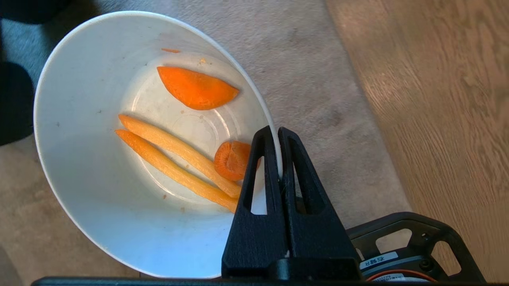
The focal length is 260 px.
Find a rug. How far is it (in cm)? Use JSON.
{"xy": [302, 52], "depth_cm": 70.0}
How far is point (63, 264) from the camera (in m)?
0.987
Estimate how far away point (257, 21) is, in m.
0.703
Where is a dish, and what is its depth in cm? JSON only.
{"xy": [91, 167], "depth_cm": 14.2}
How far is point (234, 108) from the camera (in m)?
0.143
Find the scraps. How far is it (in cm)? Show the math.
Location: (195, 88)
Edges: (161, 79), (229, 101)
Span in pixels = sqrt((229 - 161)**2 + (101 - 79)**2) = 71 px
Physical span ~ 3.9 cm
Depth = focal length * physical span / span in pixels = 260 * 3.9 / 71 = 14.3 cm
